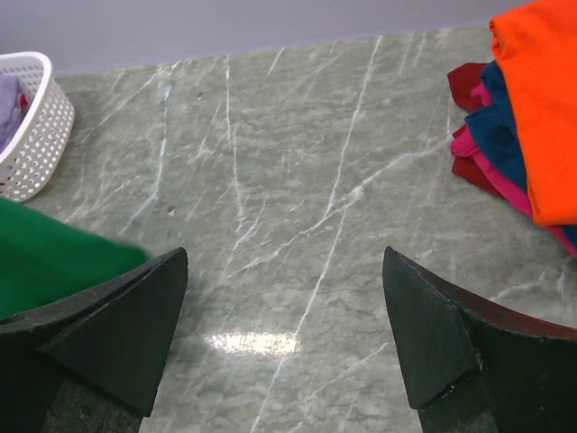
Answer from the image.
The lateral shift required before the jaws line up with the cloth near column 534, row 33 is 21 cm to the right.
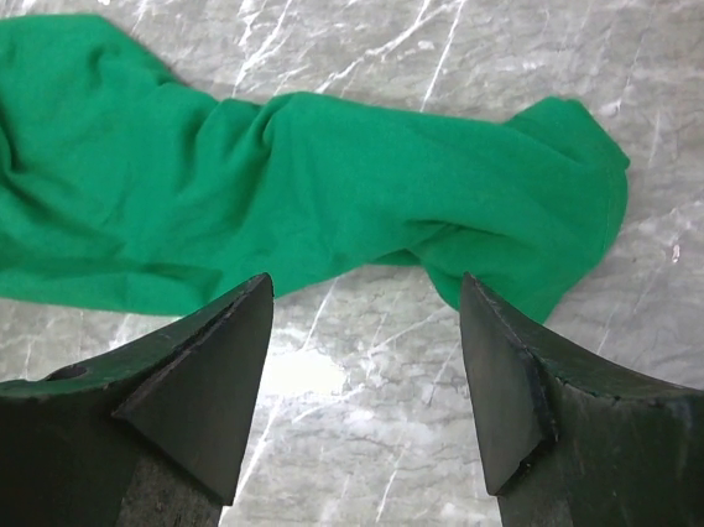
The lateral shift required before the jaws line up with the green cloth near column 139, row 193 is 13 cm to the left.
